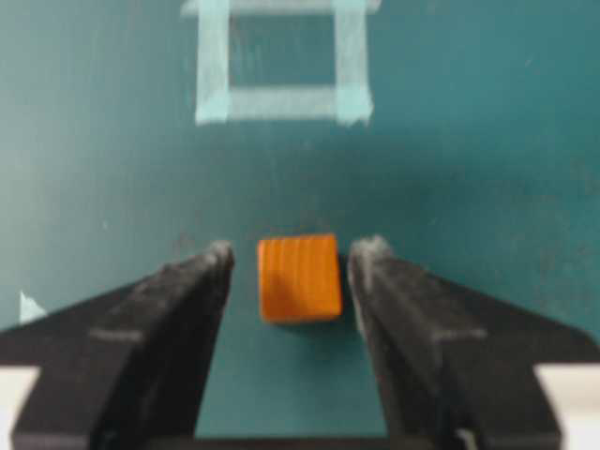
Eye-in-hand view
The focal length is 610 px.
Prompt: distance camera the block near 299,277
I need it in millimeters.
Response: 182 mm

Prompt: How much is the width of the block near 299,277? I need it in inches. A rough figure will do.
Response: 1 in

